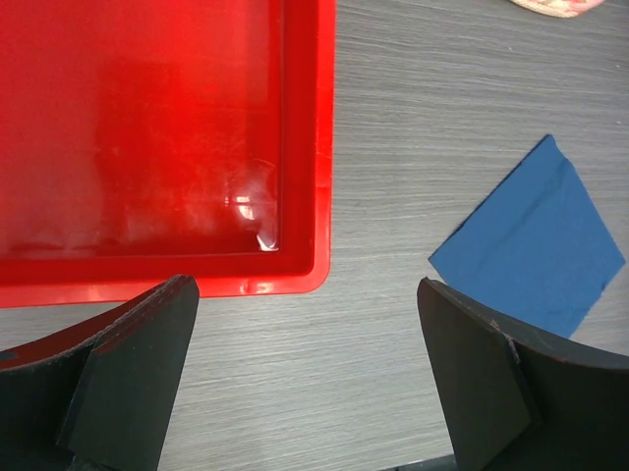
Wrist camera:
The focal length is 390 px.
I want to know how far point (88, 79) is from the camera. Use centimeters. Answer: Roughly 28.8 centimeters.
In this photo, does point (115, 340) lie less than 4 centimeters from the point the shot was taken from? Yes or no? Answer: No.
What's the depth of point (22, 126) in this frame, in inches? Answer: Roughly 11.0 inches.
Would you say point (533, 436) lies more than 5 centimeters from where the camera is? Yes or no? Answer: Yes.
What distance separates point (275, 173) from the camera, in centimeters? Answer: Roughly 33.4 centimeters.
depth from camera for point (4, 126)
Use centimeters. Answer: Roughly 27.5 centimeters.
